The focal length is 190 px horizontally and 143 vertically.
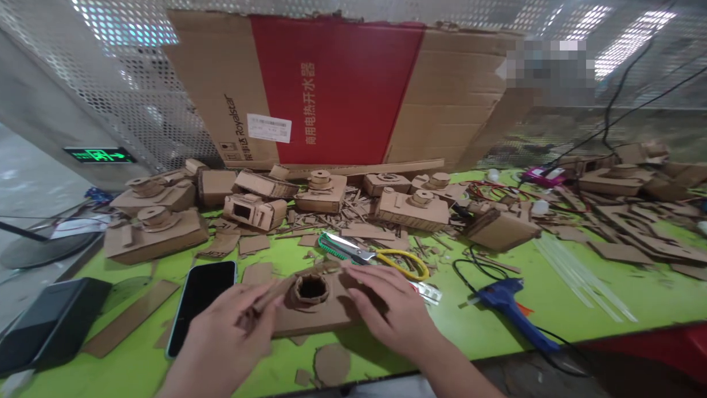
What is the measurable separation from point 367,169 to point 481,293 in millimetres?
430

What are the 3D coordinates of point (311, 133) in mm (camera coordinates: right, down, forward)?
(-106, -214, 458)

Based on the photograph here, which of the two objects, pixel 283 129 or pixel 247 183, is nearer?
pixel 247 183

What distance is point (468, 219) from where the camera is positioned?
1.758 feet

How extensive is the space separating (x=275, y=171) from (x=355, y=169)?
22.2cm

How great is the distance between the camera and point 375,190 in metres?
0.515

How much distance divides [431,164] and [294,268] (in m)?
0.523

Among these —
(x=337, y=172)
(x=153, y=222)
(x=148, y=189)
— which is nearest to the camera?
(x=153, y=222)

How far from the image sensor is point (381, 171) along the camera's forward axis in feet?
1.827

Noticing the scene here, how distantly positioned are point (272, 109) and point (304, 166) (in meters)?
0.191

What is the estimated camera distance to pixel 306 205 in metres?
0.447

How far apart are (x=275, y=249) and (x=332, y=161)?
13.53 inches

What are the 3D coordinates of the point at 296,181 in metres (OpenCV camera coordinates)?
(-0.177, -0.072, 0.558)

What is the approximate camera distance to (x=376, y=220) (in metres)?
0.477

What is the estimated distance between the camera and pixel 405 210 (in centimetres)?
43.9

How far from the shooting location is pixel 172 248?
0.319m

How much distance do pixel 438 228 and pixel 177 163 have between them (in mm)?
737

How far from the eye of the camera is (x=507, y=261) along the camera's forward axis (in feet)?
1.445

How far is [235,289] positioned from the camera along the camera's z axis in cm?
21.3

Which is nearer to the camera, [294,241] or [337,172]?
[294,241]

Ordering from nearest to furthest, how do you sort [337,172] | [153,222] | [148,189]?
[153,222]
[148,189]
[337,172]

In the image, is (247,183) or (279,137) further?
(279,137)

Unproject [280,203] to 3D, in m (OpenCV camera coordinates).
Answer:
(-0.158, 0.012, 0.383)
